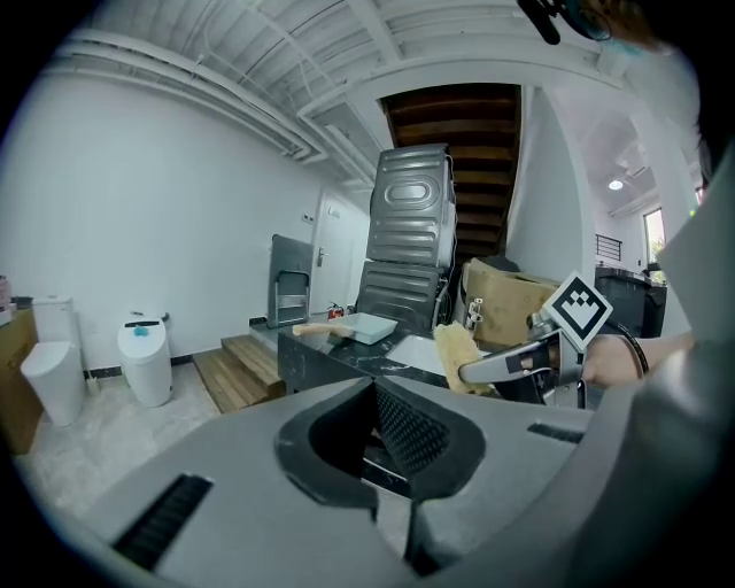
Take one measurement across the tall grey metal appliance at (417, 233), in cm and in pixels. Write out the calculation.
True size ≈ 55.1 cm
Endpoints: (369, 227), (454, 238)
Apparent size = √((454 - 369)² + (238 - 227)²) = 86 px
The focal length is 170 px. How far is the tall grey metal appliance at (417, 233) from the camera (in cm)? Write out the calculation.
Depth = focal length × true size / apparent size = 170 × 55.1 / 86 = 108.9 cm
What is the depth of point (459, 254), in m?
2.52
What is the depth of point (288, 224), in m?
2.13
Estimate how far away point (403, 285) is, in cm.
105.2
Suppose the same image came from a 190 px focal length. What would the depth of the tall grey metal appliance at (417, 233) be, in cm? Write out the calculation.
Depth = focal length × true size / apparent size = 190 × 55.1 / 86 = 121.7 cm
